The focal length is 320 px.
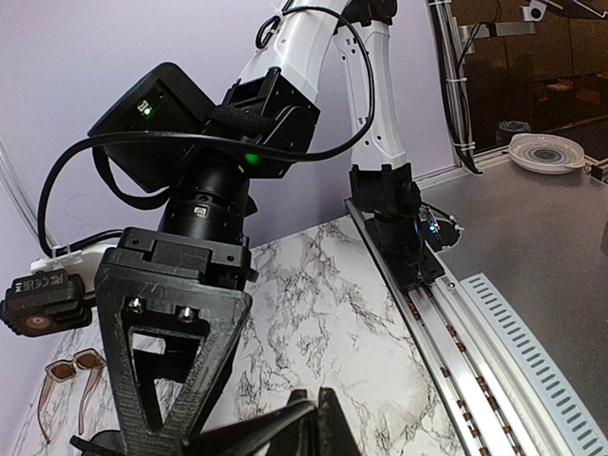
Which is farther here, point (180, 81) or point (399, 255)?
point (399, 255)

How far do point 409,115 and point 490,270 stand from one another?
0.364 metres

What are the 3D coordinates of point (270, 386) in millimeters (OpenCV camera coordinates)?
(-48, 182, 355)

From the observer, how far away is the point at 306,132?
0.232m

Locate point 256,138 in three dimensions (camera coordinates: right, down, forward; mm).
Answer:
(-36, -65, 208)

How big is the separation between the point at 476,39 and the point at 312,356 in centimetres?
64.9

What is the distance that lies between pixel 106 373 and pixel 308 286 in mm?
384

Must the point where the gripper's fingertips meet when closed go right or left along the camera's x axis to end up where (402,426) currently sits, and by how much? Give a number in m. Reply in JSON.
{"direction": "right", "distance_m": 0.089}

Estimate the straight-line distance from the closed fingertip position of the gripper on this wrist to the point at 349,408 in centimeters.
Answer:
24.9

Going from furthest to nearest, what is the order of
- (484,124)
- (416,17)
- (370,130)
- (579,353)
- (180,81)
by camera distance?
(484,124) > (416,17) > (370,130) > (579,353) > (180,81)

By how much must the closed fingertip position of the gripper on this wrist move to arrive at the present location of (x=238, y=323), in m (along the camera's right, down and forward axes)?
(-0.029, -0.019, 0.027)

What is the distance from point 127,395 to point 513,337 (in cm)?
36.6

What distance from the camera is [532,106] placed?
218.8cm

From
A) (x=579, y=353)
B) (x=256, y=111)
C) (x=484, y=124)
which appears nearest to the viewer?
(x=256, y=111)

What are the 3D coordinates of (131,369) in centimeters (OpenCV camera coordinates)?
(-6.8, 5.1, 10.2)

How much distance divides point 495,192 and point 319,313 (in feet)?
1.332

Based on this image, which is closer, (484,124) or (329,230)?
(329,230)

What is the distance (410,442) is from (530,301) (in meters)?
0.225

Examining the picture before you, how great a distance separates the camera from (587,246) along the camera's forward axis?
35.2 cm

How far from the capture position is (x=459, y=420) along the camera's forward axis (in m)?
0.251

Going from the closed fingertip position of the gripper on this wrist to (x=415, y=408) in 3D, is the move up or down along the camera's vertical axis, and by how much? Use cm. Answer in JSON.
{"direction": "down", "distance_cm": 12.1}

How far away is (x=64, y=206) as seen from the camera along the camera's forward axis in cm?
61.2

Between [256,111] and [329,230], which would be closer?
[256,111]

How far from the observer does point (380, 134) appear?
37.9 cm

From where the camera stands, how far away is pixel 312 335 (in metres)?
0.405

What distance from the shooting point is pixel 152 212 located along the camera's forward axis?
2.132ft

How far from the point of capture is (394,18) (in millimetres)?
502
